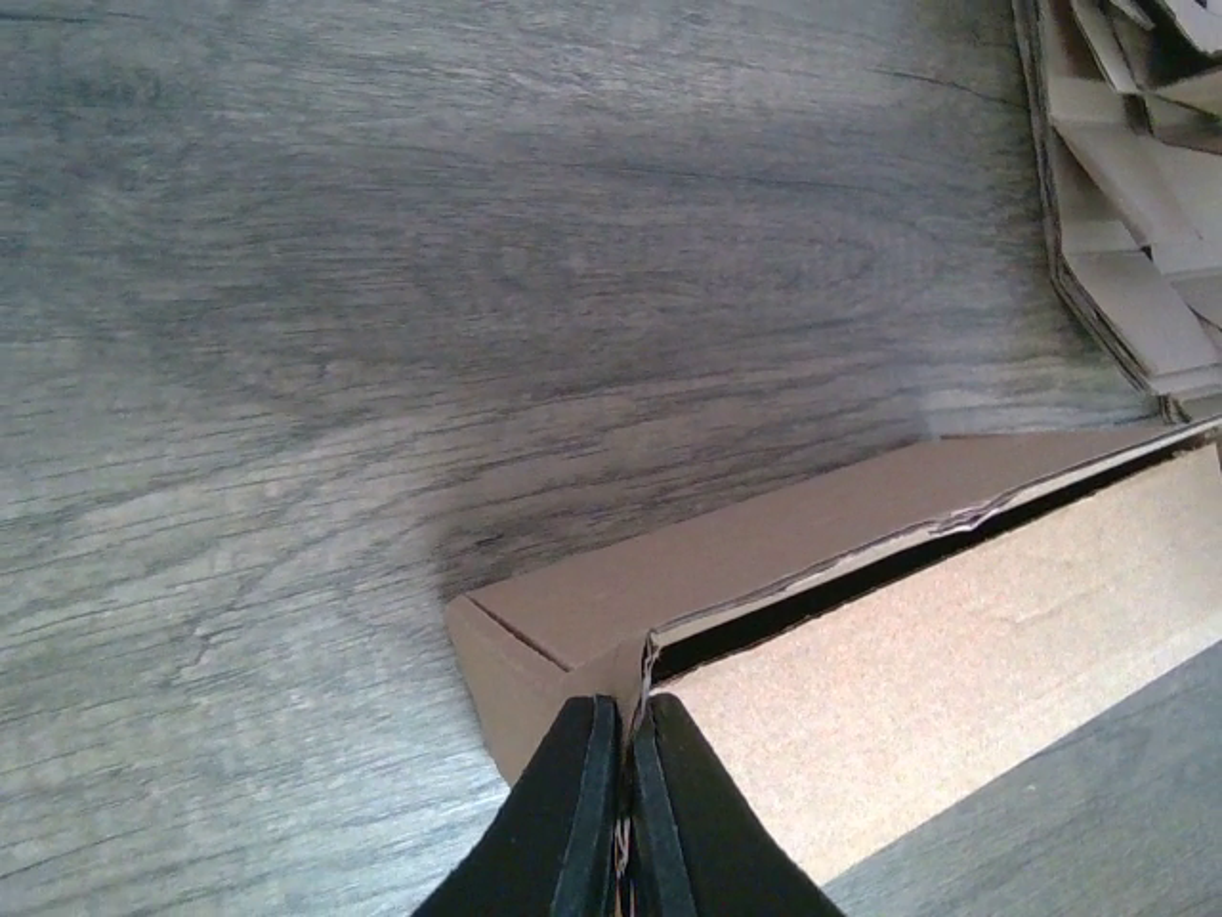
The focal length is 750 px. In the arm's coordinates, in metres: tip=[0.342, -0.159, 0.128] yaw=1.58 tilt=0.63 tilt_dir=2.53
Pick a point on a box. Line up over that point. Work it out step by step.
Box: pixel (884, 629)
Where the gripper would land: (486, 643)
Error right in the image ≈ 0.060 m
Error up in the image ≈ 0.006 m
Image right, in the arm's axes = (cos(yaw), sin(yaw)) = (cos(1.58), sin(1.58)) = (-0.009, 1.000)
Image up, in the arm's axes = (-sin(yaw), cos(yaw)) = (-1.000, -0.009)
Move = error right × image right + error up × image up = 0.060 × (-0.009, 1.000) + 0.006 × (-1.000, -0.009) = (-0.007, 0.060) m
Target = tip + move = (0.342, -0.159) + (-0.007, 0.060) = (0.335, -0.099) m
Length of the move = √((-0.007)² + 0.060²) = 0.060 m
Lined up to begin with (within 0.02 m)? 0.060 ≥ 0.02, so no
